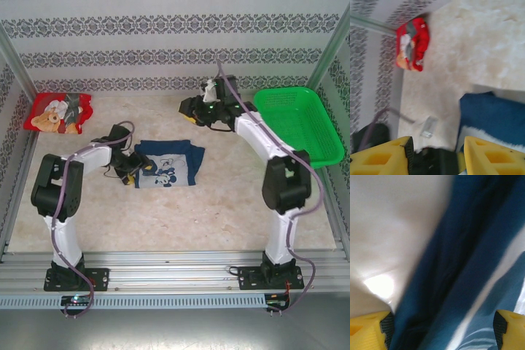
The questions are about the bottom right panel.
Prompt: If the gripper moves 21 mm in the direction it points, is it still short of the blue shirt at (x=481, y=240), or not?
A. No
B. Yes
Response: A

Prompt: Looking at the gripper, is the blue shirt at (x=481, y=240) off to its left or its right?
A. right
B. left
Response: A

